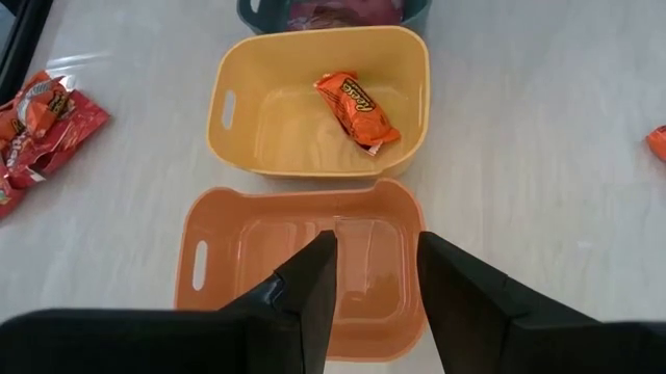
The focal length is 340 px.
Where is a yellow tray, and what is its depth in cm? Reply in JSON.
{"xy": [283, 139], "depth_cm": 28.9}
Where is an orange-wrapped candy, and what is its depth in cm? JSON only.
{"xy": [359, 113], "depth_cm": 26.0}
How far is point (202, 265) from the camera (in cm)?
24.0
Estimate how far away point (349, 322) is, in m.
0.236
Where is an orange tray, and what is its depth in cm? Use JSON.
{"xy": [255, 229], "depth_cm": 26.8}
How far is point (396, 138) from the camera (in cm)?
26.6
